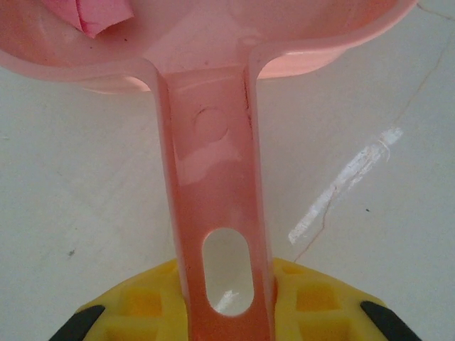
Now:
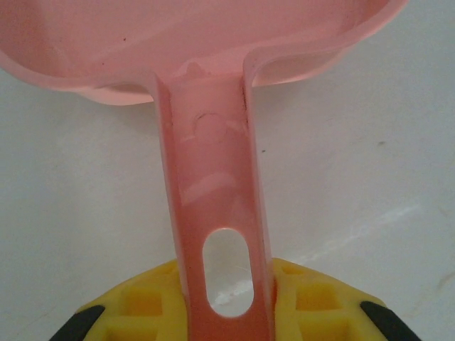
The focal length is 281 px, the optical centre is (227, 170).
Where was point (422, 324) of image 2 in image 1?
out of view
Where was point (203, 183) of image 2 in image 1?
moved
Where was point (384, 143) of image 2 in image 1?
[74, 251]
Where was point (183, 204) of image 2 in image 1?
moved
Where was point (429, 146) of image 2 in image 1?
[130, 233]
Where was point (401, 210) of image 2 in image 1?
hidden
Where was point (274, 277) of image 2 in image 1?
on the gripper
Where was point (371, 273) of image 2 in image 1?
out of view
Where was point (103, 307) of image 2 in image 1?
on the gripper
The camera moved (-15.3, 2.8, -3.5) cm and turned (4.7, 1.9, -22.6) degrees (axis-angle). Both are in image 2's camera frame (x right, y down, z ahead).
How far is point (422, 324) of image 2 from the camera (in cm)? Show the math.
Same point in image 1: out of view, so can't triangulate
Estimated depth ≈ 14.3 cm
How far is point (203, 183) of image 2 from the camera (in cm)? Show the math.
Same point in image 1: it moved, so can't triangulate
Estimated depth ≈ 8.0 cm
